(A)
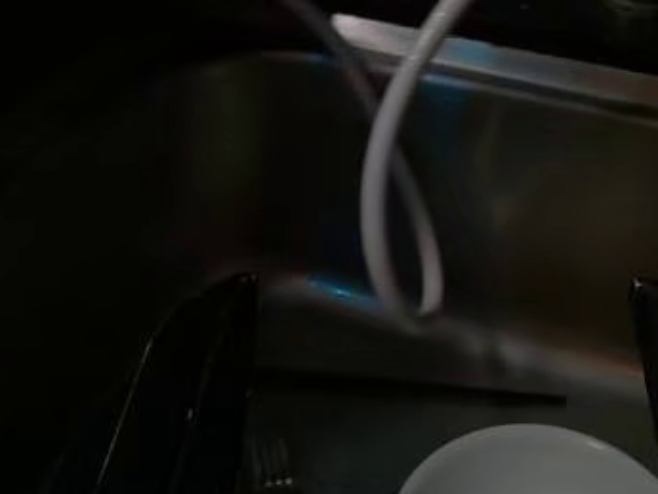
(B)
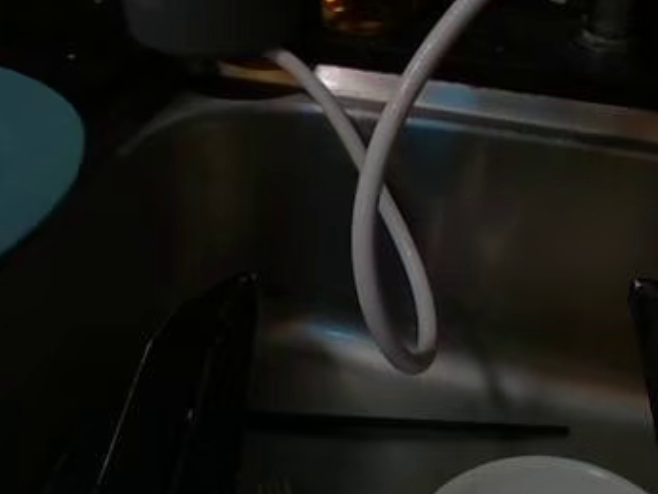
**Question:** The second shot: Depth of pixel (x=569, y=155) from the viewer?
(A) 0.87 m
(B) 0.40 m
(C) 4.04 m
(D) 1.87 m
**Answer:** B

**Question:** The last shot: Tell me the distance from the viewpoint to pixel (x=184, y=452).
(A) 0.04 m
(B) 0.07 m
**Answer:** B

